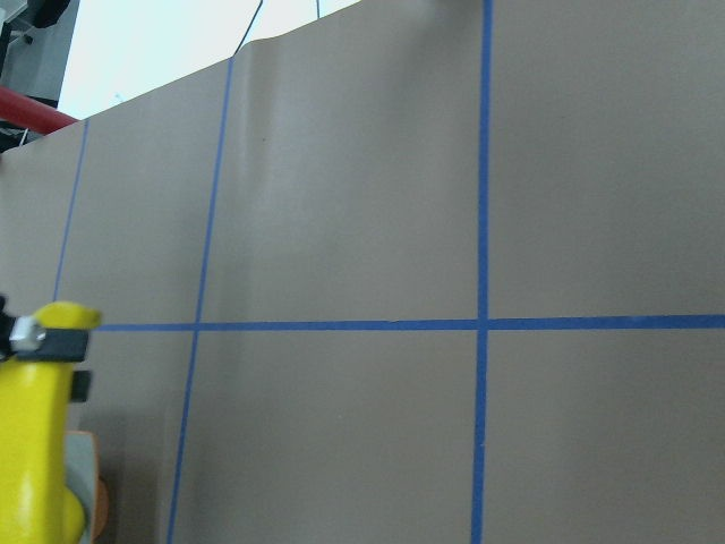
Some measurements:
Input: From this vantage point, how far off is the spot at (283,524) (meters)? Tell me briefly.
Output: Seen from the camera, the spot at (283,524) lies at a depth of 0.556 m.
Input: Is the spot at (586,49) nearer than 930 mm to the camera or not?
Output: yep
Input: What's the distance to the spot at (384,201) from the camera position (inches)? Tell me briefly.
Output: The camera is separated from the spot at (384,201) by 22.3 in.
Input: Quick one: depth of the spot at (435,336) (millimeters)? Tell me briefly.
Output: The camera is separated from the spot at (435,336) by 502 mm.
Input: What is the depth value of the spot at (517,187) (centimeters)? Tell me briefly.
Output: The spot at (517,187) appears at a camera distance of 48.5 cm.
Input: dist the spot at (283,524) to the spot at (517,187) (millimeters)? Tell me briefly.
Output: Measured point to point, the spot at (283,524) and the spot at (517,187) are 421 mm apart.
